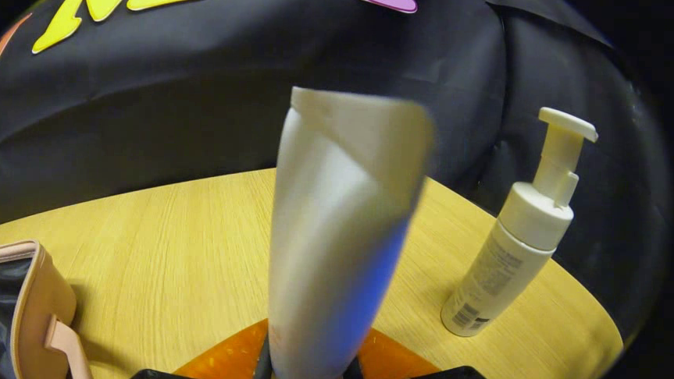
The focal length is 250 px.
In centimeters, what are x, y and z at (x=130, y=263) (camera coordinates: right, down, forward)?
(-20.1, 7.7, 16.9)

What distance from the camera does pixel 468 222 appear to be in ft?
0.990

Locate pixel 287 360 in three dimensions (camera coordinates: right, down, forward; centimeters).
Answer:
(-1.8, 7.8, 7.6)

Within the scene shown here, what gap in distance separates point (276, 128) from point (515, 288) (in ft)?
1.196

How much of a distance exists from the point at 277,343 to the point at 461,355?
0.146 meters

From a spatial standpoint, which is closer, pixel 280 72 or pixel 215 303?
pixel 215 303

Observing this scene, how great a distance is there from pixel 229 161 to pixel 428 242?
30.8 cm

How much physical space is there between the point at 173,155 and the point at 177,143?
0.070ft

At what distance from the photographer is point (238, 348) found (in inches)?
3.45

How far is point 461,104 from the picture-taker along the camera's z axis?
1.573ft

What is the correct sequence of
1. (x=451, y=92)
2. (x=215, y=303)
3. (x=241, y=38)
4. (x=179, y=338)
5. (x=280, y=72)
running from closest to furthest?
1. (x=179, y=338)
2. (x=215, y=303)
3. (x=241, y=38)
4. (x=280, y=72)
5. (x=451, y=92)

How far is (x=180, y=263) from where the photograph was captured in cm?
18.5

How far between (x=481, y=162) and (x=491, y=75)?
0.274m

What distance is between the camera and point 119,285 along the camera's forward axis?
142 millimetres

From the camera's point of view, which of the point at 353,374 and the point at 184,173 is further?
the point at 184,173

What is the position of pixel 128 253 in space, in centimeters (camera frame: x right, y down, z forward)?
(-21.5, 7.0, 18.0)

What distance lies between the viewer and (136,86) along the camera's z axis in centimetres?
22.6

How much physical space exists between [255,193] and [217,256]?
0.438 feet

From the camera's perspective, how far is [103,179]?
255 mm

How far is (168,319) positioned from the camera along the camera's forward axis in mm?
128

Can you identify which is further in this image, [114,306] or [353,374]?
[114,306]

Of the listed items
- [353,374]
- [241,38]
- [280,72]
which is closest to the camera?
[353,374]

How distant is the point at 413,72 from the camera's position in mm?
408
